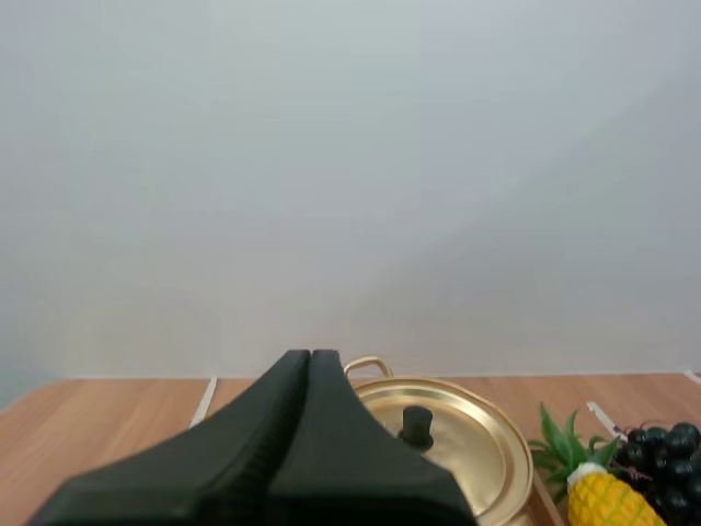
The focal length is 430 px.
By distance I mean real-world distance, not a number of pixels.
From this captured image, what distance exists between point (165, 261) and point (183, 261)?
20 mm

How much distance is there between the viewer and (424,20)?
40.9 cm

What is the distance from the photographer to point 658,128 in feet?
1.481

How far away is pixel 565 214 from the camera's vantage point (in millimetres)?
481

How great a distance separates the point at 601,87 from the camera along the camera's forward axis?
435 mm

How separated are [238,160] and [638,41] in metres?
0.421

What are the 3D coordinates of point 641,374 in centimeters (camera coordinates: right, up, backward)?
(37.3, -15.4, -55.3)

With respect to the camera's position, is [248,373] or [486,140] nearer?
[486,140]

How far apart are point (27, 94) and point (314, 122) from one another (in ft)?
0.927

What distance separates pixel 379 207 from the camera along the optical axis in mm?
472

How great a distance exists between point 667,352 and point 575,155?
0.300m

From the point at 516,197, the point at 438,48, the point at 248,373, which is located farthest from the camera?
the point at 248,373

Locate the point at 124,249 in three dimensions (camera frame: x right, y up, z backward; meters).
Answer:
(-0.260, 0.008, -0.477)

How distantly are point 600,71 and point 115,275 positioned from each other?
568 mm

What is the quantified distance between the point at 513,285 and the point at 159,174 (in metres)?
0.418

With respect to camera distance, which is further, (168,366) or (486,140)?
(168,366)

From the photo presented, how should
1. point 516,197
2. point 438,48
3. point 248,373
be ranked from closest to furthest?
point 438,48 < point 516,197 < point 248,373

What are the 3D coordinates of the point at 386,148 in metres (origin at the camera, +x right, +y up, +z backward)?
(0.032, 0.114, -0.450)

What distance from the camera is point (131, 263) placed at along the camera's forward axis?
48.3cm

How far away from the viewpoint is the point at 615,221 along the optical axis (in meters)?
0.486

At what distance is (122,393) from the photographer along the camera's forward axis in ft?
1.652

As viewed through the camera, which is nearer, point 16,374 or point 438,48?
point 438,48

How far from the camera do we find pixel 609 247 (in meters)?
0.497
